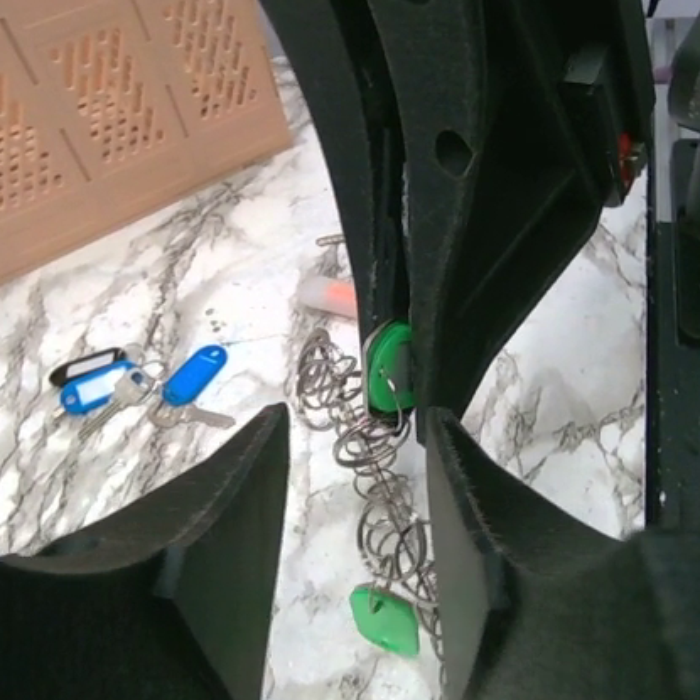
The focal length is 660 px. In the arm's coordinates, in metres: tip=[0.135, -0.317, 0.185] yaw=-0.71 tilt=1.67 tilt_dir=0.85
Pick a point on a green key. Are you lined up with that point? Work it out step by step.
Green key: at (388, 375)
Where the gripper would land if lowered vertically: (432, 680)
Gap right in the picture ≈ 0.007 m, ignoring height (the point only appears left of the landing spot because of the viewpoint)
Gap up in the picture ≈ 0.015 m
Picture right, in the arm's axes = (cos(yaw), sin(yaw)) = (cos(-0.71), sin(-0.71)) = (0.758, -0.652)
Picture up, in the arm's axes = (-sin(yaw), cos(yaw)) = (0.652, 0.758)
Move = gap right × picture right + gap up × picture up = 0.007 × (0.758, -0.652) + 0.015 × (0.652, 0.758) = (0.015, 0.007) m
Target = tip + move = (0.135, -0.317) + (0.015, 0.007) = (0.150, -0.310) m
Distance to move = √(0.015² + 0.007²) = 0.017 m
Lined up (within 0.02 m)? 0.017 < 0.02, so yes
